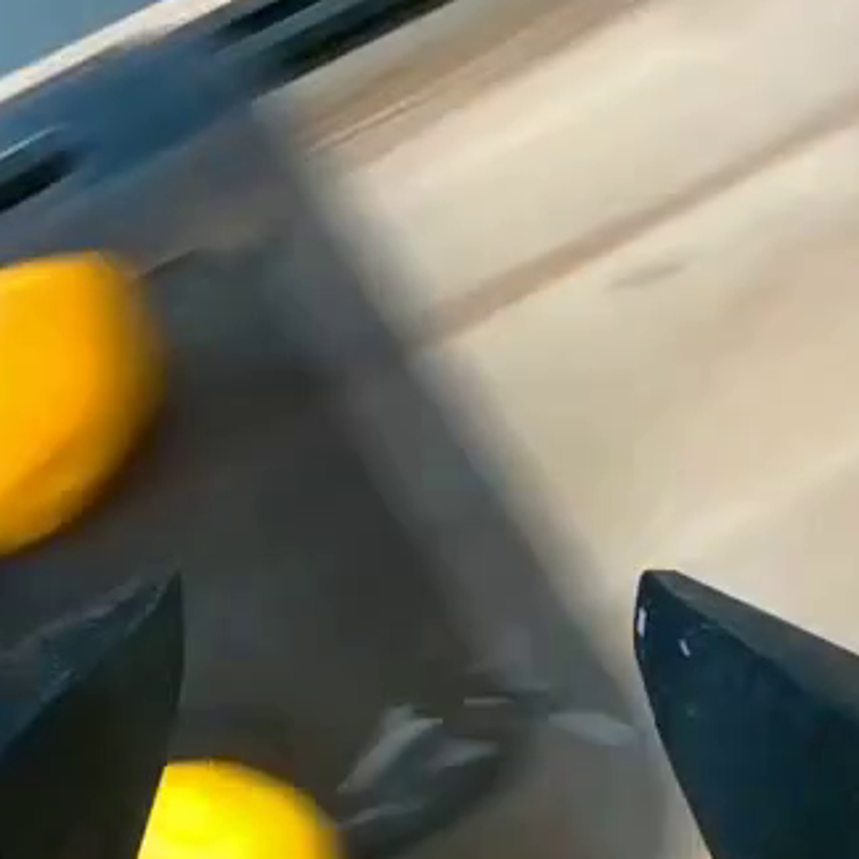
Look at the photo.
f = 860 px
**Which of the orange fruit at (6, 401) or the yellow fruit at (245, 844) survives longer if the picture is cropped downward from its top?**
the yellow fruit

**Sorting by position in the frame with the highest in the image listed first, which of the orange fruit at (6, 401) or the yellow fruit at (245, 844) comes first?**
the orange fruit

**Trading the positions of the yellow fruit at (245, 844) and the orange fruit at (6, 401), which of them, the yellow fruit at (245, 844) or the orange fruit at (6, 401), moves to the right?**
the orange fruit

**Would a coin placed midway between the orange fruit at (6, 401) and the yellow fruit at (245, 844) be on the left of the yellow fruit at (245, 844) in the photo?**
yes

